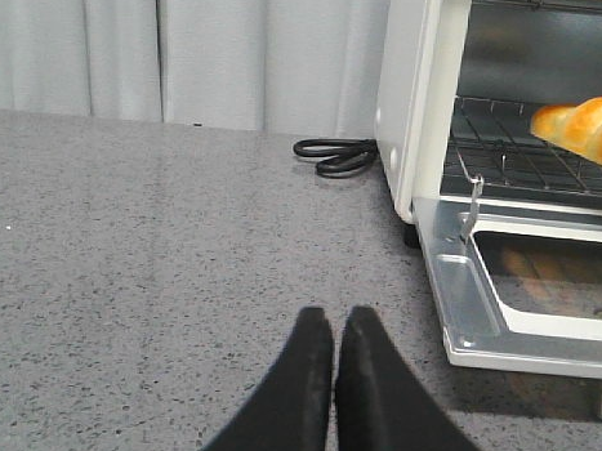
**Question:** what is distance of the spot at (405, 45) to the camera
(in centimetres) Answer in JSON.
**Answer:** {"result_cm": 43.6}

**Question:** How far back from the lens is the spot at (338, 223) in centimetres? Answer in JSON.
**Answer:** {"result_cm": 47.0}

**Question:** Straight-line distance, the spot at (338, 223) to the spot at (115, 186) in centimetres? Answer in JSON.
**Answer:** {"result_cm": 17.7}

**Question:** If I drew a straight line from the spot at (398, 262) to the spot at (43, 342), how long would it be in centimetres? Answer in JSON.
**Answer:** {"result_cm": 21.5}

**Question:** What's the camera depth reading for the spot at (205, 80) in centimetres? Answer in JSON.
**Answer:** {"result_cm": 65.4}

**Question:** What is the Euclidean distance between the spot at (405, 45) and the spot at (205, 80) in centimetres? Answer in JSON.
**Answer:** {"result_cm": 27.9}

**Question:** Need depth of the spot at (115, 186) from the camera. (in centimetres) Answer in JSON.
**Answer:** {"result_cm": 50.4}

